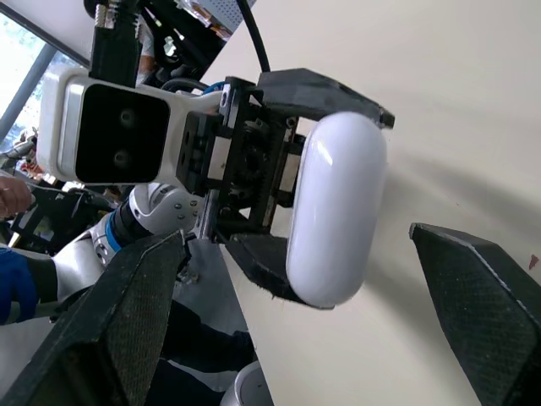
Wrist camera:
The point at (114, 28) — depth (centimeters)? -> 13.4 centimetres.
How far from the camera would you say the point at (106, 271) is (centimeters)? -> 7.0 centimetres.
So how far is the point at (172, 123) from the point at (114, 28) (centimeters)? -> 4.5 centimetres.
Guess how far the point at (496, 258) is from the lens. [centimeters] -> 6.9 centimetres.
Camera distance of the point at (366, 172) (centimeters)? -> 7.3 centimetres.
Figure out whether the point at (375, 316) or the point at (172, 123) is nearer the camera. -> The point at (172, 123).
